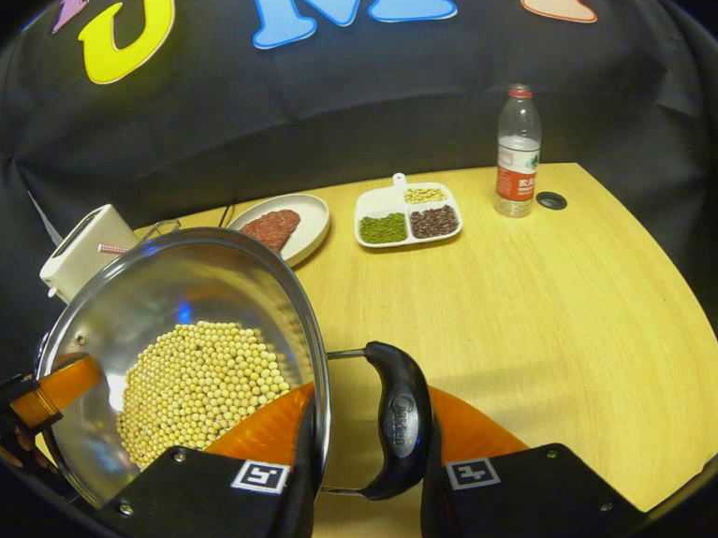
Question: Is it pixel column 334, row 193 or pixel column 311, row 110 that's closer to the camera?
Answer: Pixel column 311, row 110.

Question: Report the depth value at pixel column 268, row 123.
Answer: About 48.1 centimeters.

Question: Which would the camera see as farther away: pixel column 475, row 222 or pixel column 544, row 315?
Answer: Pixel column 475, row 222.

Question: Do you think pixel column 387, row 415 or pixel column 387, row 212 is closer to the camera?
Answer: Pixel column 387, row 415.

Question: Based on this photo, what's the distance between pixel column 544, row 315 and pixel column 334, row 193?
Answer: About 44.1 centimeters.

